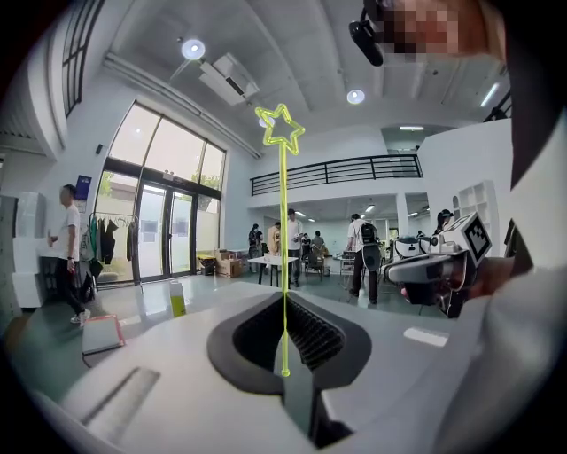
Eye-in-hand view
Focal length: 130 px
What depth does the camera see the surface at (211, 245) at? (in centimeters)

393.4 cm

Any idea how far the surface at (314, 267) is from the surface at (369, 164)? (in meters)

3.574 m

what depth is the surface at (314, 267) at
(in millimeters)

3587 mm

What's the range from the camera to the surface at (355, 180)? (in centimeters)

365.3 cm

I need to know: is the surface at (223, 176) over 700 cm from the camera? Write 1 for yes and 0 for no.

0

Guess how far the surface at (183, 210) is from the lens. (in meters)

3.152 m

